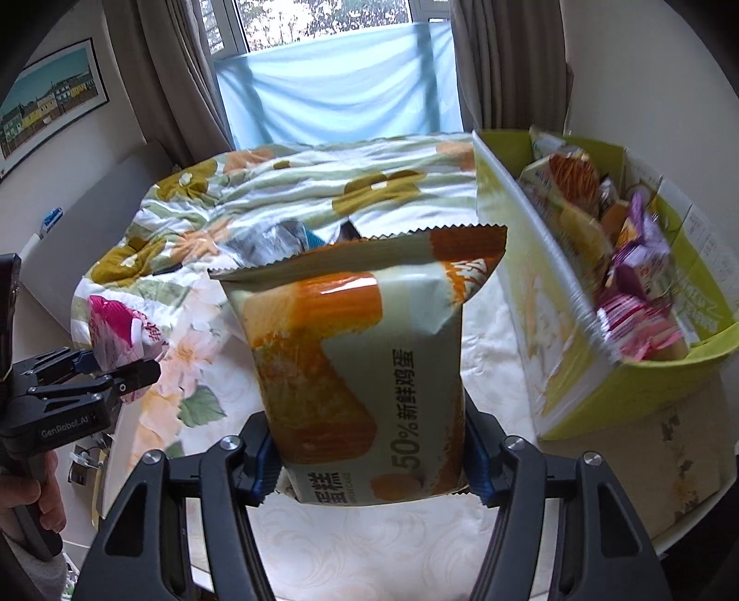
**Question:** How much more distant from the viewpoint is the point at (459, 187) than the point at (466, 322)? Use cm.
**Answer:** about 49.0 centimetres

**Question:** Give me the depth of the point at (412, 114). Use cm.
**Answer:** about 122.7 centimetres

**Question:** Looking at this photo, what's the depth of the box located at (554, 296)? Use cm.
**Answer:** about 13.4 centimetres

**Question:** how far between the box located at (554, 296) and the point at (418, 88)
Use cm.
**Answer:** about 152.6 centimetres

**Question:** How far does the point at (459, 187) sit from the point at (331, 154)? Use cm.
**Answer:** about 55.2 centimetres

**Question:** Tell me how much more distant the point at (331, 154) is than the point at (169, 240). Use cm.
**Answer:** about 18.4 centimetres

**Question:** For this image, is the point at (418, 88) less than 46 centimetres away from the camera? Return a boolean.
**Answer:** false

